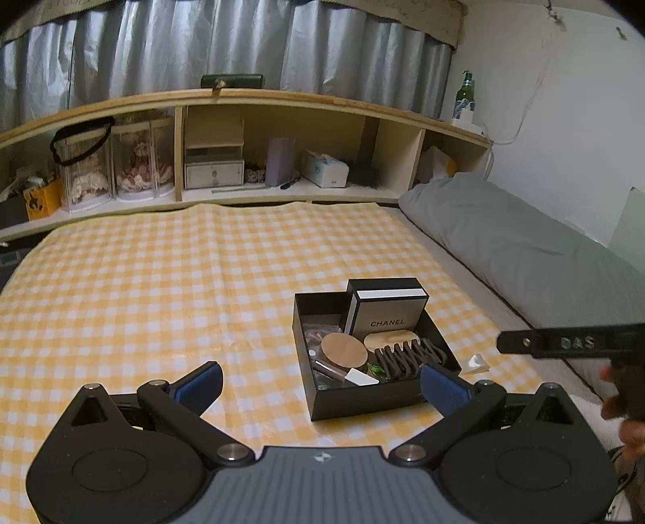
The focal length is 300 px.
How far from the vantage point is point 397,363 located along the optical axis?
1.179ft

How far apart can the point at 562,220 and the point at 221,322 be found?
3.153 ft

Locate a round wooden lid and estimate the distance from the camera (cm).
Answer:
(345, 350), 39.1 cm

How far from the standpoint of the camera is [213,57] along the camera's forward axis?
2.194 feet

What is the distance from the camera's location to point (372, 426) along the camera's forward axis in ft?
1.10

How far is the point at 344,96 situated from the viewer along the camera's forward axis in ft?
2.95

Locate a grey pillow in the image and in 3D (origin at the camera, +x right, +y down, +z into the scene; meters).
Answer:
(524, 250), at (0.474, -0.100, 0.581)

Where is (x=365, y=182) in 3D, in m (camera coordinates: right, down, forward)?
(0.149, -0.370, 0.951)

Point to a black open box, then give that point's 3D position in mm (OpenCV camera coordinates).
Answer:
(363, 398), at (47, 120, 324)

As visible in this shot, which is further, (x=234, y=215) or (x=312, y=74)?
(x=312, y=74)

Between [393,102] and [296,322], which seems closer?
[296,322]

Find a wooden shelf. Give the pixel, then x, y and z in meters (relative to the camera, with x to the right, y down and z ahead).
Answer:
(281, 96), at (-0.090, -0.452, 0.579)

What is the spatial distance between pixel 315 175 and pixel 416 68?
2.066 feet

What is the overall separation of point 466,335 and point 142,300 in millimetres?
561

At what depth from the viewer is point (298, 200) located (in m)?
0.79

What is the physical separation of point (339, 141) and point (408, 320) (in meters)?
0.77

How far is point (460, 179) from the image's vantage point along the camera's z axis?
82.6cm

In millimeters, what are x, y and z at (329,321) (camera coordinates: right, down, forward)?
(13, 44, 466)

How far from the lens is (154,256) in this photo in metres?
0.51

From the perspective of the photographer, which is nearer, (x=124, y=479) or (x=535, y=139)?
(x=124, y=479)

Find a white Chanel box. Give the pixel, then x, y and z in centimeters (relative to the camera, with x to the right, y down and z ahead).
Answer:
(386, 310), at (9.1, 2.4, 41.0)

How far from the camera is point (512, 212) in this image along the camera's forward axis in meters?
0.68
